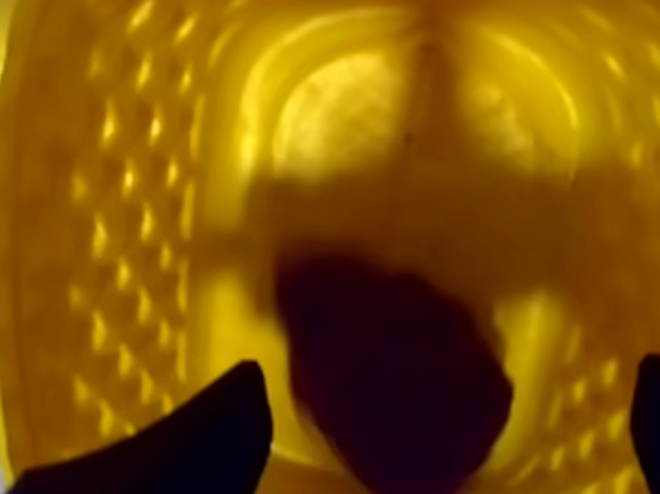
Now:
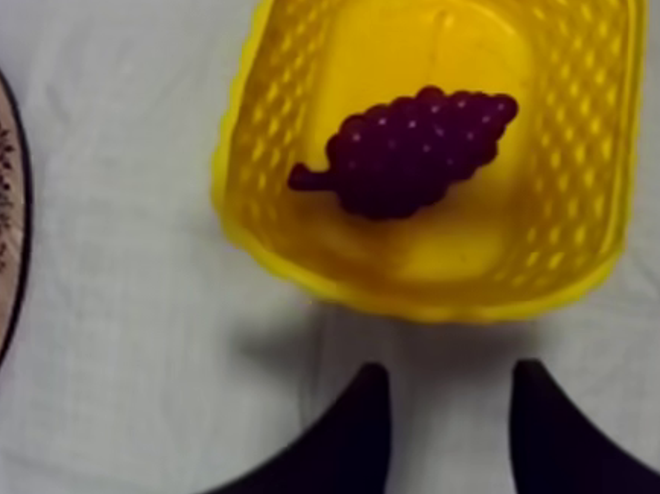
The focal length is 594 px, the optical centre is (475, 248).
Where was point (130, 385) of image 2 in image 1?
out of view
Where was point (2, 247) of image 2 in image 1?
out of view
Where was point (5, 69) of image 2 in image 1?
out of view
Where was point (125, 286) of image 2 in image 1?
hidden
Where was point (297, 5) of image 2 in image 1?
[92, 163]
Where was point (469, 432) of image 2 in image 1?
out of view
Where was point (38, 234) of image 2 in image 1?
out of view
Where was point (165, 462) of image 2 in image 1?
out of view
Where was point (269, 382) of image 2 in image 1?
out of view
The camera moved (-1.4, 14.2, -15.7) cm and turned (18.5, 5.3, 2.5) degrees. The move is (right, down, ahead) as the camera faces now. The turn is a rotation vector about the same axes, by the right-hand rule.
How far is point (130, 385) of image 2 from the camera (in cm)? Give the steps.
In image 1: out of view, so can't triangulate
Depth by eye ≈ 29.8 cm
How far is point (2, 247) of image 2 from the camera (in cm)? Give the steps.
In image 1: out of view, so can't triangulate
Depth by eye ≈ 27.7 cm
